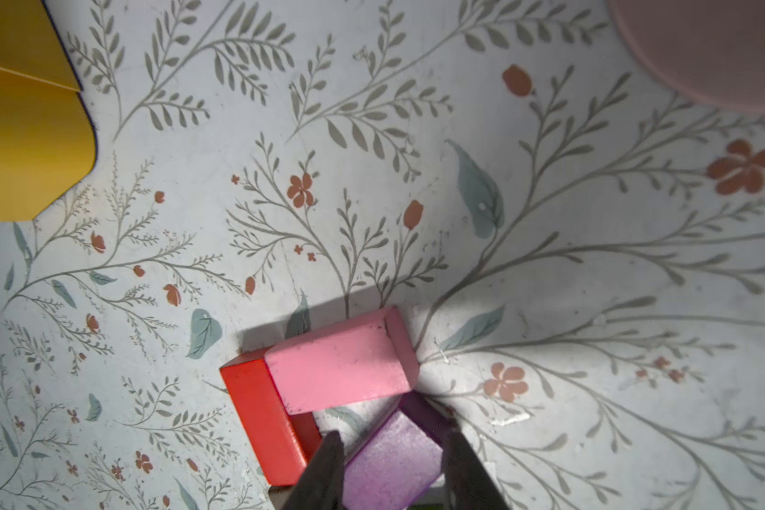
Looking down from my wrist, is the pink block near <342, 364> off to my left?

yes

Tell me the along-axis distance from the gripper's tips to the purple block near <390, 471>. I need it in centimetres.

About 1.8 centimetres.

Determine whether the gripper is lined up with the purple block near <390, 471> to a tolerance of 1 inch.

no

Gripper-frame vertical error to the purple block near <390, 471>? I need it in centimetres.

Down by 3.9 centimetres.

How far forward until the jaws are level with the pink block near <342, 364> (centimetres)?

3.2 centimetres.

